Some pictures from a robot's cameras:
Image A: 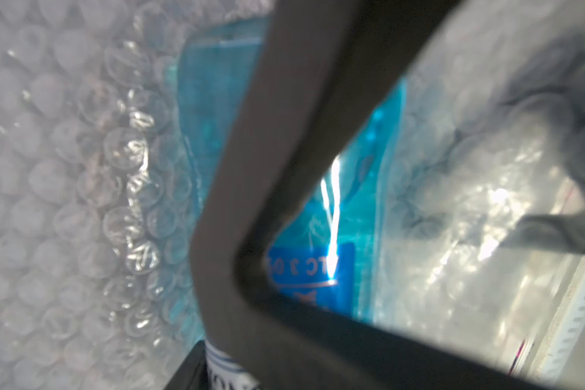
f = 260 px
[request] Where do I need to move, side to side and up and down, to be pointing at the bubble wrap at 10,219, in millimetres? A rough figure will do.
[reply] left: 81 mm, then up: 50 mm
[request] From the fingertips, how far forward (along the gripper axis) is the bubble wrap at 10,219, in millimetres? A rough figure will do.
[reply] 5 mm
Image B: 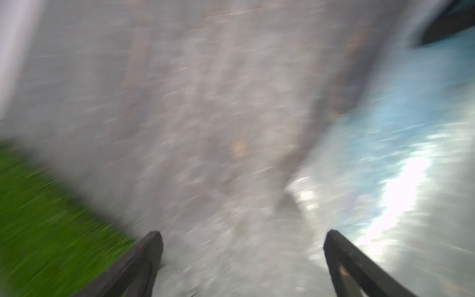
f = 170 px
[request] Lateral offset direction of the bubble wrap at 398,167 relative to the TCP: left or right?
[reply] right
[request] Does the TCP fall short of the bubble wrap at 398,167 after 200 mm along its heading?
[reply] no
